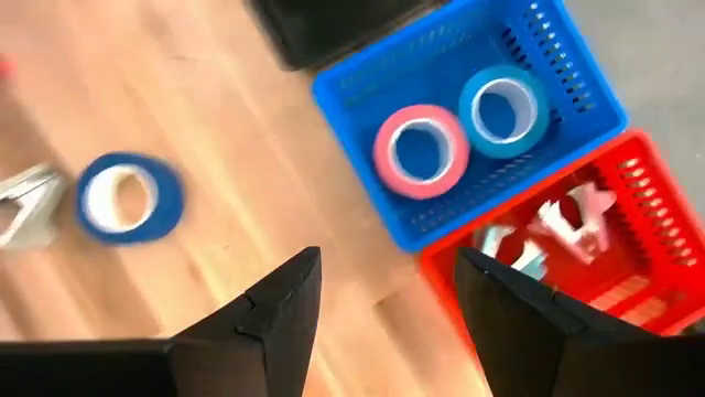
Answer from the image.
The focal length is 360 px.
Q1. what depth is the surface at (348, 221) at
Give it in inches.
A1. 10.1 in.

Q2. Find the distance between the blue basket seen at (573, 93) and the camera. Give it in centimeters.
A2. 22.2 cm.

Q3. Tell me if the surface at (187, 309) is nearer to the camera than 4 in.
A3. No.

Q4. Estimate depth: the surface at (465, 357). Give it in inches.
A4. 10.2 in.

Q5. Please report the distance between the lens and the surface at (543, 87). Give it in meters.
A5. 0.233 m.

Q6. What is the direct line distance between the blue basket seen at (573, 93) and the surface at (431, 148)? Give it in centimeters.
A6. 9.4 cm.

